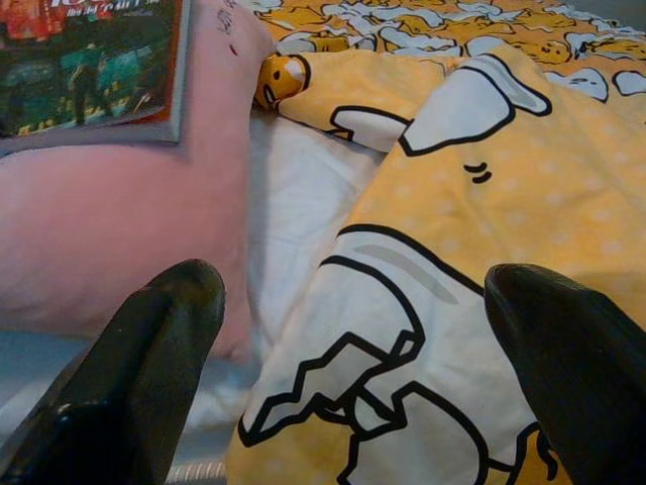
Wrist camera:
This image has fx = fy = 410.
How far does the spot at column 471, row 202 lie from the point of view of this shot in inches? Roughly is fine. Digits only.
11
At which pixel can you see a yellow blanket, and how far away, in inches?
column 485, row 203, 11 inches
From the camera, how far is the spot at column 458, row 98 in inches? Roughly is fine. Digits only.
13
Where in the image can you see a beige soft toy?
No beige soft toy visible.
